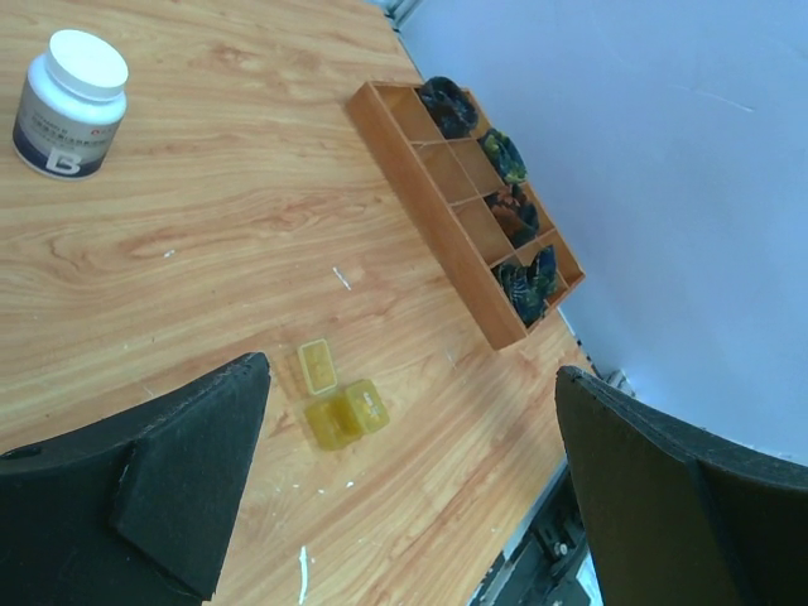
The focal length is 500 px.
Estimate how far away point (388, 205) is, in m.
0.57
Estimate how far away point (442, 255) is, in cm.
58.4
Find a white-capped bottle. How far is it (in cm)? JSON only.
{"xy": [71, 102], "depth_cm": 28.1}
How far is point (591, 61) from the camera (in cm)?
72.1
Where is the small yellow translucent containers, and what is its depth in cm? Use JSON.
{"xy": [342, 409], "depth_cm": 38.0}
